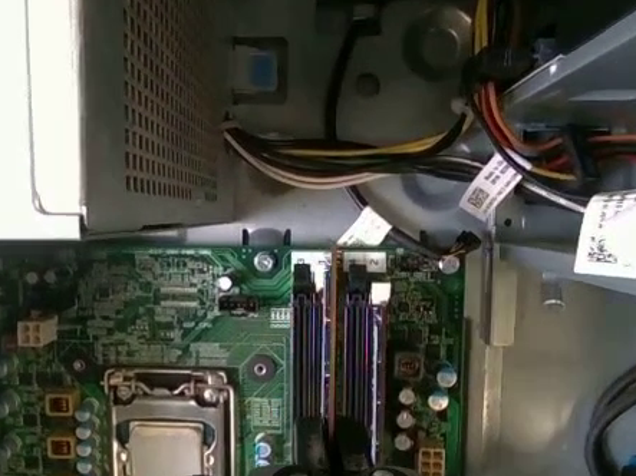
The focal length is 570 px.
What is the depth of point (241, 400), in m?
0.231
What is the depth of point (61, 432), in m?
0.232
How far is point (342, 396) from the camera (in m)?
0.213
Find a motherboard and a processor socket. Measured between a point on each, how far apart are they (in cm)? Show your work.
Motherboard: at (43, 386), depth ≈ 23.4 cm
Processor socket: at (174, 416), depth ≈ 22.8 cm
Difference across the image ≈ 5.7 cm
Depth difference = 23.4 - 22.8 = 0.6 cm
Straight-line distance = sqrt(difference across the image^2 + depth difference^2) = sqrt(5.7^2 + 0.6^2) = 5.7 cm
